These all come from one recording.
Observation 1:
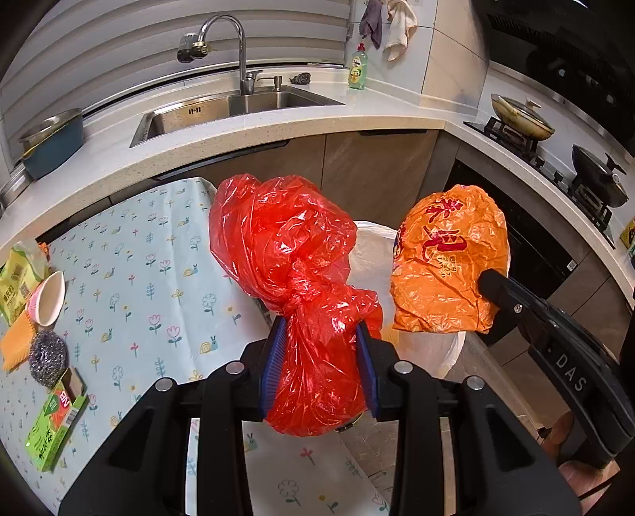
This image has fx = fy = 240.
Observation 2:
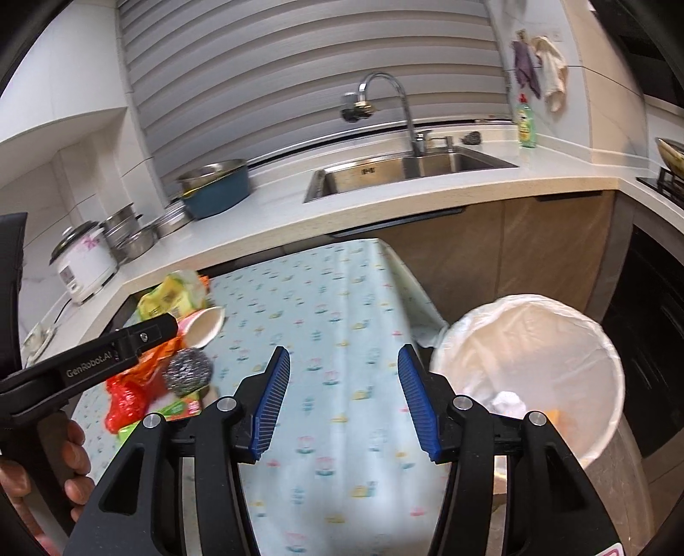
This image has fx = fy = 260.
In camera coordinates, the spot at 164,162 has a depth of 92.5 centimeters.
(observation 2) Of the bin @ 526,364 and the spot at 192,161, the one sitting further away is the spot at 192,161.
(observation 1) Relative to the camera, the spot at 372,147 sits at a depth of 64.0 centimeters.
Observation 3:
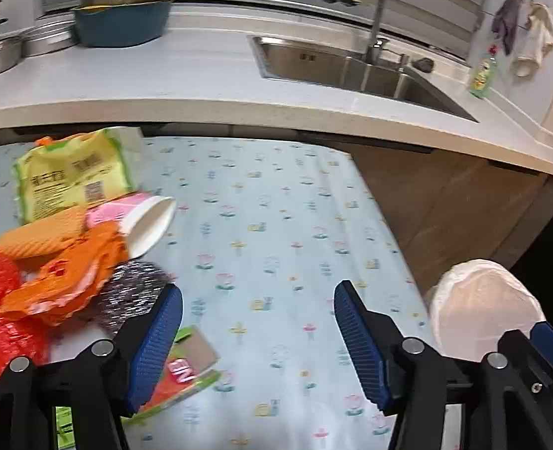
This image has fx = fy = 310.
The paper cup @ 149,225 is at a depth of 30.3 centimeters.
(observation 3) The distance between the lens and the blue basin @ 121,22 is 52.8 centimeters.
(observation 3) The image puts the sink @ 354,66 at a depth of 86.1 centimeters.
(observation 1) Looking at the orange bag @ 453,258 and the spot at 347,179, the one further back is the spot at 347,179.
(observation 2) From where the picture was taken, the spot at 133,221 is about 83.6 centimeters away.
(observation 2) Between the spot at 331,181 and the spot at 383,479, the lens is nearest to the spot at 383,479.
